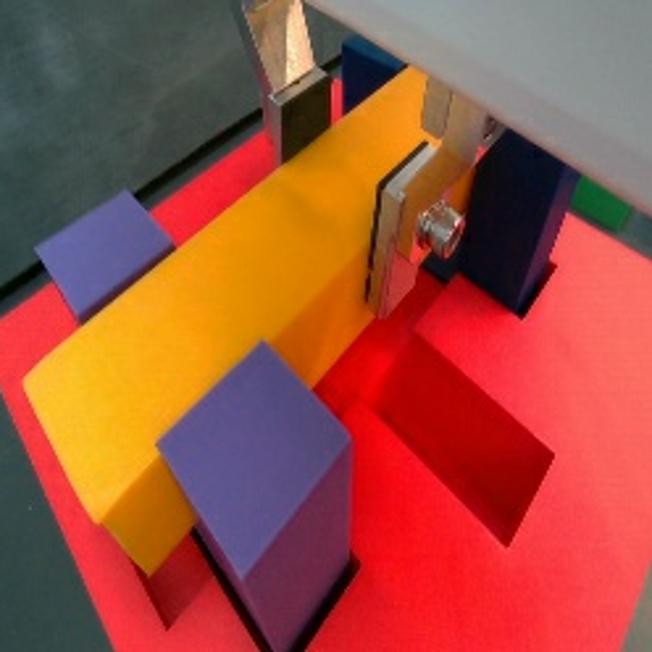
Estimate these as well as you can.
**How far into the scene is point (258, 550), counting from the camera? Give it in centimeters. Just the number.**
7

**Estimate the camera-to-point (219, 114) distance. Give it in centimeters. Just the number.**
33

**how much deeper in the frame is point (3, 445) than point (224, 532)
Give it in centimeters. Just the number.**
13

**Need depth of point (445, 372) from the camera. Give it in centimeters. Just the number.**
17

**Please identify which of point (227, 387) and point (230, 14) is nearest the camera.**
point (227, 387)

